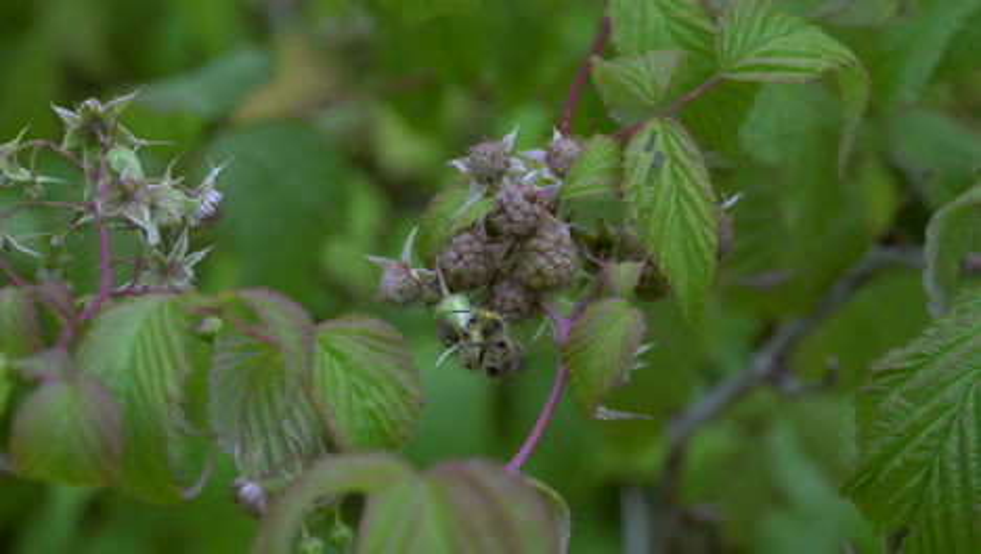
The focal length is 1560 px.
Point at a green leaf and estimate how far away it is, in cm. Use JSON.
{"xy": [143, 387], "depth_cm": 23.2}
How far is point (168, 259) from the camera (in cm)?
26.4
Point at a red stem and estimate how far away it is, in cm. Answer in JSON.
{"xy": [101, 254], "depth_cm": 25.5}
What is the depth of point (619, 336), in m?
0.246
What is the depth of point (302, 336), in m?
0.240
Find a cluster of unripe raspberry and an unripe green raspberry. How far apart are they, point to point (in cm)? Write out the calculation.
Cluster of unripe raspberry: at (522, 238), depth ≈ 26.0 cm
Unripe green raspberry: at (548, 259), depth ≈ 25.5 cm
Gap in the image plane ≈ 0.5 cm
Depth gap = 26.0 - 25.5 = 0.5 cm
Straight-line distance = √(gap in the image plane² + depth gap²) = √(0.5² + 0.5²) = 0.7 cm
